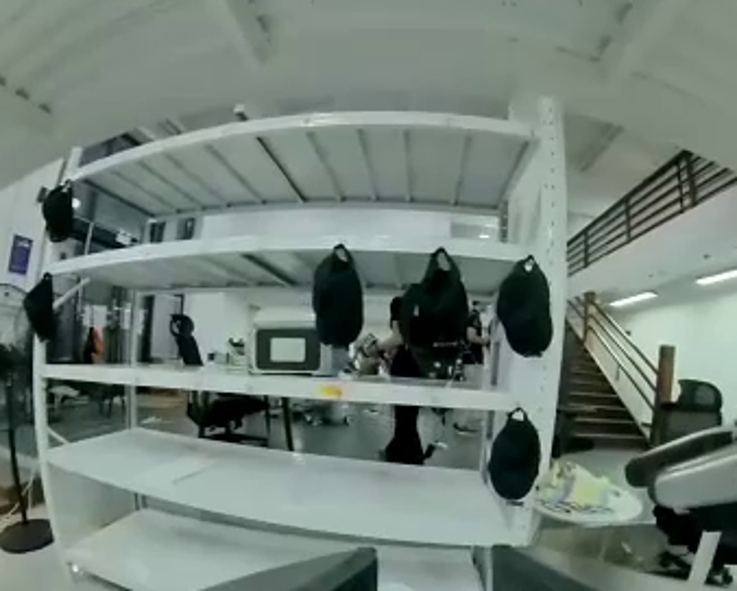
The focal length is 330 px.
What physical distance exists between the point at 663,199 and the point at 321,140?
4.55 metres

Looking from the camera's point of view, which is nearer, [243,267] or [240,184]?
[243,267]

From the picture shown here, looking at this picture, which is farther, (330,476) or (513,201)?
(513,201)

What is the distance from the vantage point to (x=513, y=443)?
2.310ft

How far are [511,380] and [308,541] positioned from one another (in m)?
1.24

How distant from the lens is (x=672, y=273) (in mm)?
3953

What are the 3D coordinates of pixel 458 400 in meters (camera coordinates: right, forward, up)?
(0.240, 0.820, -0.275)

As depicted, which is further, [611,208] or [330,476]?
[611,208]

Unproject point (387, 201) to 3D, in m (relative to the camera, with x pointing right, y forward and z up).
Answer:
(0.082, 1.617, 0.451)

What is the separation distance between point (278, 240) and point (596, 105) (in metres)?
1.87

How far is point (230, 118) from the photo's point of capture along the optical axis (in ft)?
16.23

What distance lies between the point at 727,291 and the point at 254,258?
5.39 m

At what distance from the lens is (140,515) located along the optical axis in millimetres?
1403

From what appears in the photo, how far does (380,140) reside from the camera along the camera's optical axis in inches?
45.84

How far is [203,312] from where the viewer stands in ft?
19.34

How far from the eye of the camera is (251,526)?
1422mm

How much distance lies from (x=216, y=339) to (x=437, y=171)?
5.42 meters

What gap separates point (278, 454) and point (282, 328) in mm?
670

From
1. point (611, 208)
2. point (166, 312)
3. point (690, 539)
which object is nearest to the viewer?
point (690, 539)

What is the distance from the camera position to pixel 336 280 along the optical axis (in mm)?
846

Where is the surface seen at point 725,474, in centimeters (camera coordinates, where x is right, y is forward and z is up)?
(20.5, 10.2, -8.9)

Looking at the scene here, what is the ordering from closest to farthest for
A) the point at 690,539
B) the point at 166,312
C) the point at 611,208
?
the point at 690,539 < the point at 611,208 < the point at 166,312

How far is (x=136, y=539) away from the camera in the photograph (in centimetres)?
117.4
